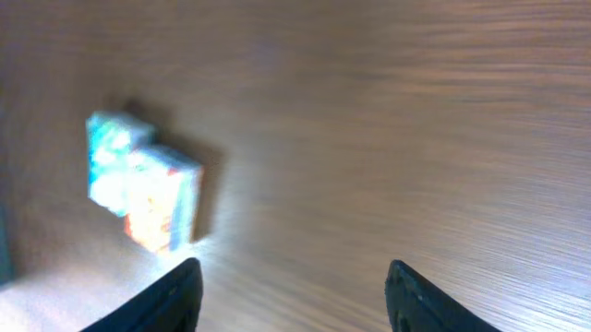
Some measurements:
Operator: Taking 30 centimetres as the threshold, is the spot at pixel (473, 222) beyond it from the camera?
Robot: No.
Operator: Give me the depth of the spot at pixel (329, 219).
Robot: 19.7 centimetres.
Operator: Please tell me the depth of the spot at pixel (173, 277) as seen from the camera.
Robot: 7.7 centimetres.
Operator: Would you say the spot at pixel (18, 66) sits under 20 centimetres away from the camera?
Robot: No.
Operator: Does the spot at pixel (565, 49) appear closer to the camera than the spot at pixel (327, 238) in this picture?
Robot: Yes.
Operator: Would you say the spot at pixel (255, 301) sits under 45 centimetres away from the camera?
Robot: Yes.
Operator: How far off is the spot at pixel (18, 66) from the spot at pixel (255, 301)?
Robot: 38.9 centimetres.
